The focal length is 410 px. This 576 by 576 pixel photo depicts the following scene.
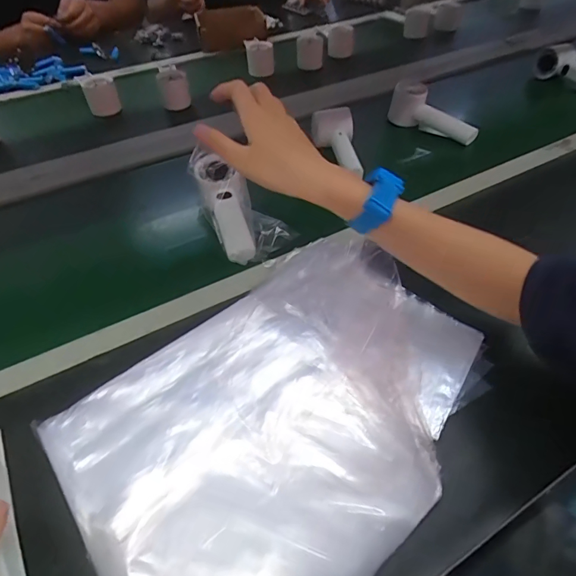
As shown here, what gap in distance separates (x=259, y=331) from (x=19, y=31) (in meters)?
1.052

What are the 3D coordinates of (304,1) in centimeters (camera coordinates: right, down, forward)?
(4.2, -72.8, 104.6)

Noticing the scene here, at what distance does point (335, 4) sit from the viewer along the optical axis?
120.5 centimetres

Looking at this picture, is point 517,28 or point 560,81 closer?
point 560,81

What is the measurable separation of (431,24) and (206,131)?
918 millimetres

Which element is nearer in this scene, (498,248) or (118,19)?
(498,248)

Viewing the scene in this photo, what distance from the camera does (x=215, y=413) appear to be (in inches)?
12.91

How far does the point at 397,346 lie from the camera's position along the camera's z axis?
0.413 metres

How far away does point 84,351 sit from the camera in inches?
15.66

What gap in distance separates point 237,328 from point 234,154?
0.516ft

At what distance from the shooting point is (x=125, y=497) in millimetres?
294

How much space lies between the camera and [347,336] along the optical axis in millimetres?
394

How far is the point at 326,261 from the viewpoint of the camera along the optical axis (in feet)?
1.502

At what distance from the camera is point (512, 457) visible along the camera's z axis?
339 millimetres

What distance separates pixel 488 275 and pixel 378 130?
429 mm

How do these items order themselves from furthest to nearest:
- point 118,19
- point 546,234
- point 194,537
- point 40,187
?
point 118,19, point 40,187, point 546,234, point 194,537

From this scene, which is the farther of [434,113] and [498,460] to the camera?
[434,113]

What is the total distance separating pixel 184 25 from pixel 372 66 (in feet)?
1.820

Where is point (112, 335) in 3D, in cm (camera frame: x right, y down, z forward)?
(-17.2, 4.7, 40.5)

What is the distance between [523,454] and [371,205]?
0.240m

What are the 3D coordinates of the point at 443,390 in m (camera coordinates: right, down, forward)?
(0.146, 0.096, 0.387)

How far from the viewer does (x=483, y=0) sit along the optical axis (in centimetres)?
126.3

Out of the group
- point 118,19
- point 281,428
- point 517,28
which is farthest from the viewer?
point 118,19
